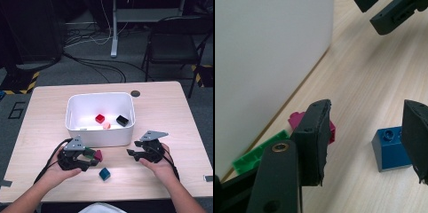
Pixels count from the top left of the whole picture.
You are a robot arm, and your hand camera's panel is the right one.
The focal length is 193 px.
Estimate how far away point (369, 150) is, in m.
0.19
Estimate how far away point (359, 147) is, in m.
0.19
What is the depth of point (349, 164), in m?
0.18
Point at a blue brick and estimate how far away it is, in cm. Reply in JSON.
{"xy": [389, 148], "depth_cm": 16.5}
